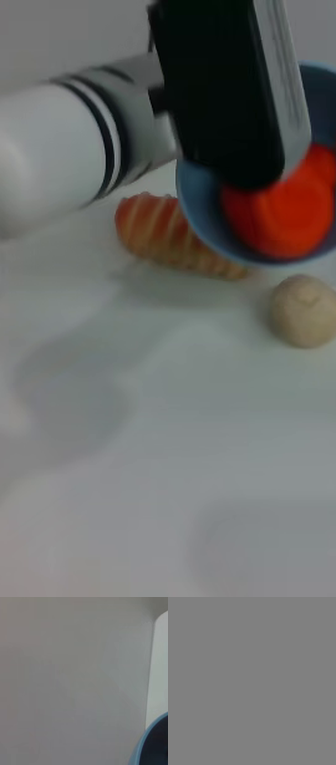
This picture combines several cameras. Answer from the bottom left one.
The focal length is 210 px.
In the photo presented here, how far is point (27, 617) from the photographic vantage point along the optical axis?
1.228ft

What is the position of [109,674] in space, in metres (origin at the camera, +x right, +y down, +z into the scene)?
(0.055, -0.015, 0.472)

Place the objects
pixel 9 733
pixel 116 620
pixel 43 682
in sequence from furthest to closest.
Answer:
pixel 116 620
pixel 43 682
pixel 9 733

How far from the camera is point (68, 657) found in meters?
0.41

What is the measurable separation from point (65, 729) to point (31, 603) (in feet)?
0.77

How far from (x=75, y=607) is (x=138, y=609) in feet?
0.86

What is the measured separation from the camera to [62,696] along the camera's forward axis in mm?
372

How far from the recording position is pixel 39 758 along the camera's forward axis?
0.31 m

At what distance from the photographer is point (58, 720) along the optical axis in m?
0.35

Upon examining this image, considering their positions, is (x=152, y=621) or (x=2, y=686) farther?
(x=152, y=621)

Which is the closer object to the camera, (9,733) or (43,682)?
(9,733)

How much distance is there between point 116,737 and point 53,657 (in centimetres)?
19.7

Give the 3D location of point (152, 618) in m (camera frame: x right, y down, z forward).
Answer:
(0.212, -0.193, 0.681)

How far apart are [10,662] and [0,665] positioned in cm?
1.7

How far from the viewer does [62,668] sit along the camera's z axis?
15.47 inches

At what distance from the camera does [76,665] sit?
418mm

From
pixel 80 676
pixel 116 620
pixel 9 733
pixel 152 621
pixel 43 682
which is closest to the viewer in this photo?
pixel 9 733

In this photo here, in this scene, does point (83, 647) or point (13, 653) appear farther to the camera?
point (83, 647)

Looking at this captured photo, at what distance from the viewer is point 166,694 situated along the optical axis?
1.602 ft

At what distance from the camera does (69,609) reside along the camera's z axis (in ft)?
1.48

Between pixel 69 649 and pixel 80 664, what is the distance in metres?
0.04

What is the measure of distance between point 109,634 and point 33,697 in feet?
0.88

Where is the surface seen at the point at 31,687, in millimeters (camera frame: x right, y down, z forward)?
(-84, 10, 341)
